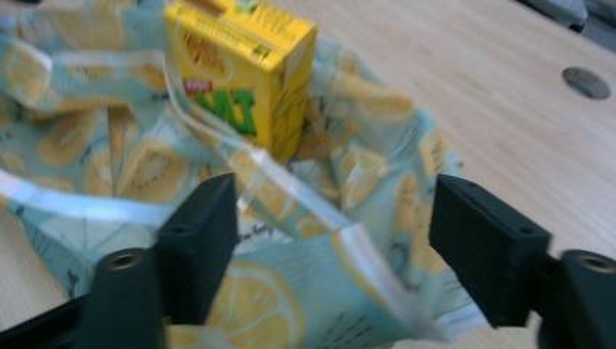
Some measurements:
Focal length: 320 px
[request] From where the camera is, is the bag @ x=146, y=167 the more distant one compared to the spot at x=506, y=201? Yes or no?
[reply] no
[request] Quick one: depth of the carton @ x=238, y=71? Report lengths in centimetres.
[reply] 14.9 cm
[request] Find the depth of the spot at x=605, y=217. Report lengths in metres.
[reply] 0.242 m
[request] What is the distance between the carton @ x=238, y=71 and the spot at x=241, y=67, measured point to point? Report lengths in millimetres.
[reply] 4 mm
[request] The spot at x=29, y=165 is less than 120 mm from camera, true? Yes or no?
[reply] no
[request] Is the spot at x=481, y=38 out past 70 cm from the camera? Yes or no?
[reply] no
